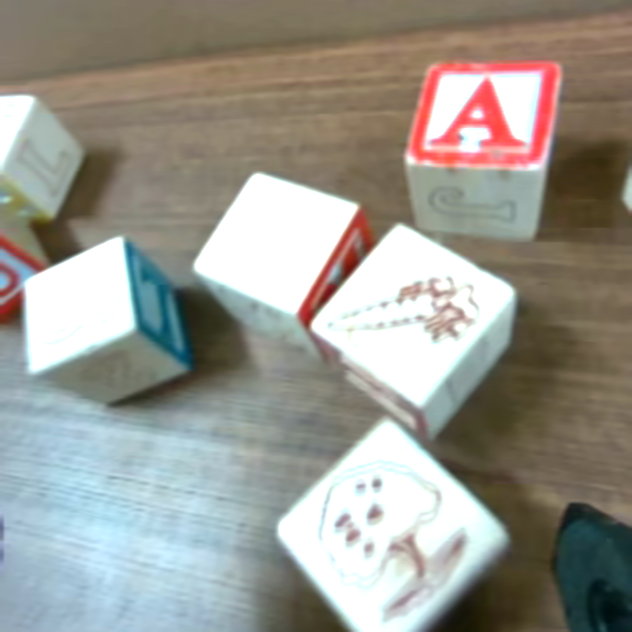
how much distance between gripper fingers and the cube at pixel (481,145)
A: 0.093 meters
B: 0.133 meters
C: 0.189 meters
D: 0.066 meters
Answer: A: 0.093 meters
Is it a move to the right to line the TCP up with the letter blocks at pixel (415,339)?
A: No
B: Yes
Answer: B: Yes
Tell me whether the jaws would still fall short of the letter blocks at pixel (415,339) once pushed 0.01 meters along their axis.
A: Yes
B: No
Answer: A: Yes
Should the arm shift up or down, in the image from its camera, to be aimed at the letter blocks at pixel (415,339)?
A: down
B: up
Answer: B: up
